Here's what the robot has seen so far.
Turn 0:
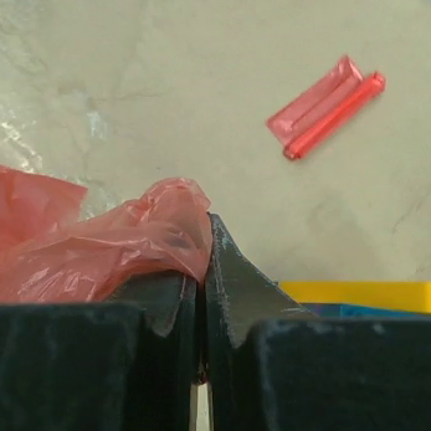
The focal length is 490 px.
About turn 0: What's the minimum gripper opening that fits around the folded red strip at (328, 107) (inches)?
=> 1.6 in
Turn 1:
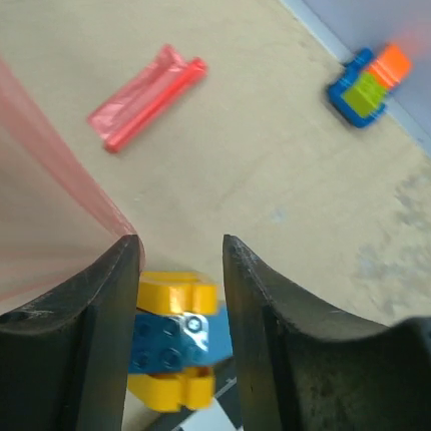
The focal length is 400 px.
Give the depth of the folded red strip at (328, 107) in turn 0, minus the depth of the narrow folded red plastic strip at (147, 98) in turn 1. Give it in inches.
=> 2.6 in
